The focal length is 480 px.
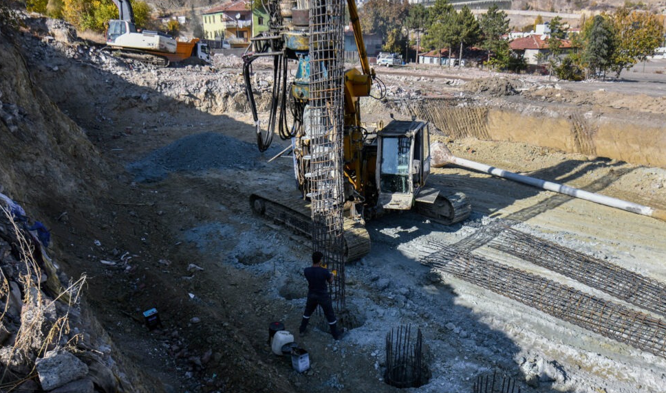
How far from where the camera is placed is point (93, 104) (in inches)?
779

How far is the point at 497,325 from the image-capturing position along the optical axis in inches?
289

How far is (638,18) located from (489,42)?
10.8 meters

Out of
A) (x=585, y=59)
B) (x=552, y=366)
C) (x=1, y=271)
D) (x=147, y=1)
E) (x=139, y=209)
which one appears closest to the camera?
(x=1, y=271)

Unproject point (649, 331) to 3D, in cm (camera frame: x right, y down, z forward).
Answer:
(477, 204, 712)

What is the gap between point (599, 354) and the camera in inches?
261

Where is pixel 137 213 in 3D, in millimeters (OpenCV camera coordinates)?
(-4651, 404, 11427)

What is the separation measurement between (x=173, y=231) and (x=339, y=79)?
5.76 metres

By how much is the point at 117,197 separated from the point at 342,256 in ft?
23.6

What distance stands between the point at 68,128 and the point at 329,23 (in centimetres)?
872

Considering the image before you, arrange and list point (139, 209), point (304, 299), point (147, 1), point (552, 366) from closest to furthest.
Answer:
point (552, 366) < point (304, 299) < point (139, 209) < point (147, 1)

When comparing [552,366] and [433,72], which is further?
[433,72]

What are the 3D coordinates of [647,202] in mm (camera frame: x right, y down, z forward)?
(8643, 162, 13056)

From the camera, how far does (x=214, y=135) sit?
56.5ft

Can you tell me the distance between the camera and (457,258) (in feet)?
30.9

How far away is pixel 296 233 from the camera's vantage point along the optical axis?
10073 millimetres

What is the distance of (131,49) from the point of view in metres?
23.6

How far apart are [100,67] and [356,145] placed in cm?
1638

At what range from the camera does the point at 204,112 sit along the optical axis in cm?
2146

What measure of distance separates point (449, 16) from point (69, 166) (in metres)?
39.7

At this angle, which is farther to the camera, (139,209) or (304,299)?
(139,209)

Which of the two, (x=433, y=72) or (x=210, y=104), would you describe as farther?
(x=433, y=72)

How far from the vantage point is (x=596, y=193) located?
43.6 ft
